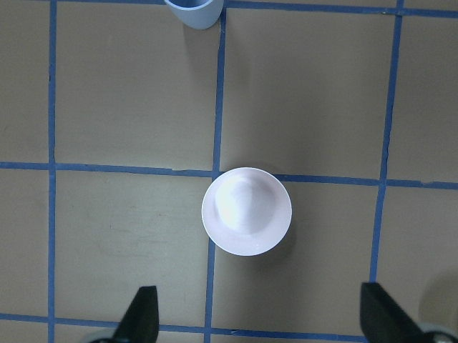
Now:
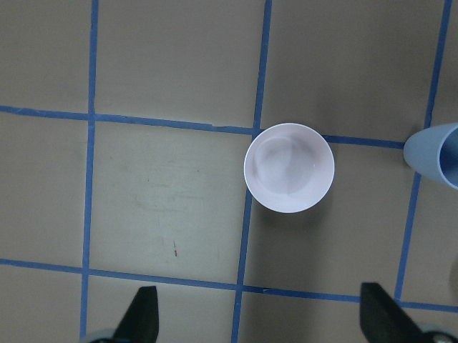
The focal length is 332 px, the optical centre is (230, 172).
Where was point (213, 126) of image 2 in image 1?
[173, 170]
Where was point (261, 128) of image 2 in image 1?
[220, 170]
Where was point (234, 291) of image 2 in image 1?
[202, 334]
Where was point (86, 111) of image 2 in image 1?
[46, 161]
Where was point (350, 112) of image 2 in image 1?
[306, 151]
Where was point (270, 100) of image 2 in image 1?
[227, 143]
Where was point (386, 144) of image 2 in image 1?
[343, 181]
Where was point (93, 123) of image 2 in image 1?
[54, 172]
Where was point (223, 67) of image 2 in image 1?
[180, 113]
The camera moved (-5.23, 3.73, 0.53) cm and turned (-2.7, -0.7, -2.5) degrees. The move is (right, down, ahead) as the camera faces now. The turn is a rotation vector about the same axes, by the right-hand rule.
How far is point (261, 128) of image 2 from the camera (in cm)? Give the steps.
Match in image 1: (220, 170)
Lens distortion: small
Corrected for the turn = (220, 170) rotated by (2.7, 0.7, 2.5) degrees = (224, 154)
Shift in x = 224 - 261 = -37 px
Pixels from centre = 224 - 230 = -6 px
Depth = (focal length · move right - pixels from centre · move ahead) / shift = (332 · (-5.23) - (-6) · 0.53) / (-37) = (-1736.36 - (-3.18)) / (-37) = -1733.18 / (-37) = 46.8 cm
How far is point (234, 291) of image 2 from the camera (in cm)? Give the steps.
Match in image 1: (202, 334)
Lens distortion: small
Corrected for the turn = (202, 334) rotated by (2.7, 0.7, 2.5) degrees = (200, 314)
Shift in x = 200 - 234 = -34 px
Pixels from centre = 200 - 230 = -30 px
Depth = (focal length · move right - pixels from centre · move ahead) / shift = (332 · (-5.23) - (-30) · 0.53) / (-34) = (-1736.36 - (-15.9)) / (-34) = -1720.46 / (-34) = 50.6 cm
